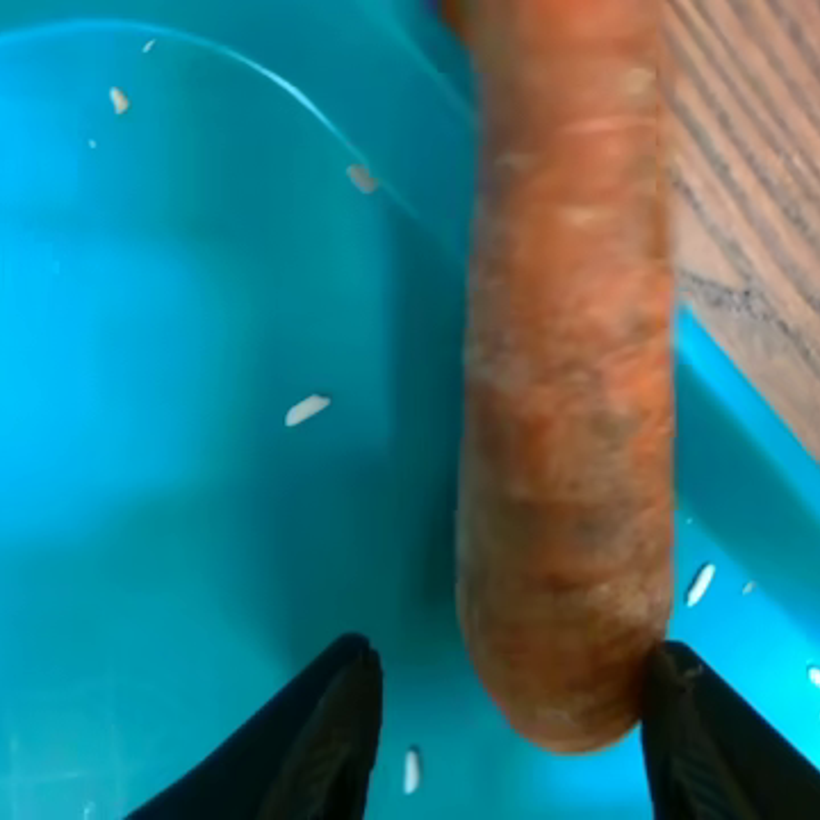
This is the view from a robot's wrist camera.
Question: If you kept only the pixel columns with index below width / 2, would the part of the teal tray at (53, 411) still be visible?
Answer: yes

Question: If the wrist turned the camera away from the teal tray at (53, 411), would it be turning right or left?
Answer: right

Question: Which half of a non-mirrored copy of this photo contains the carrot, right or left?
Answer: right

